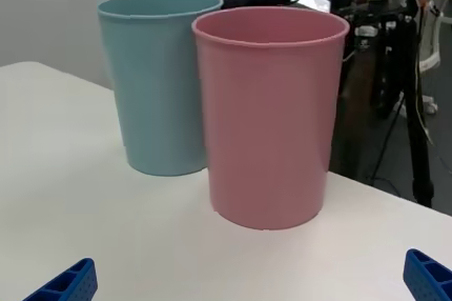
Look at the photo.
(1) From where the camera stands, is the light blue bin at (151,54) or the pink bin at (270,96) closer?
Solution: pink bin
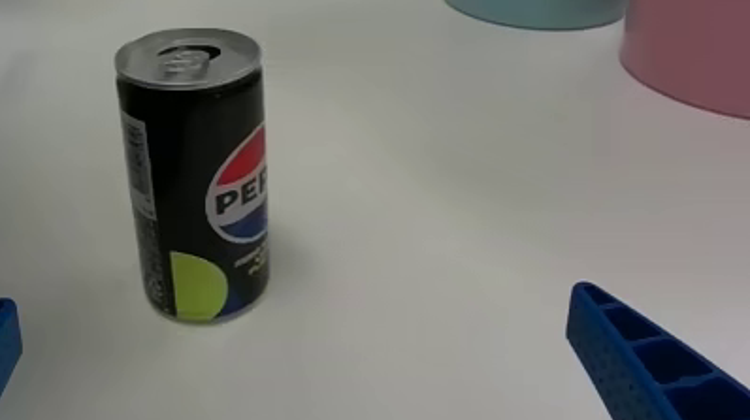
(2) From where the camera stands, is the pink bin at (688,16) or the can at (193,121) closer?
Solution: can
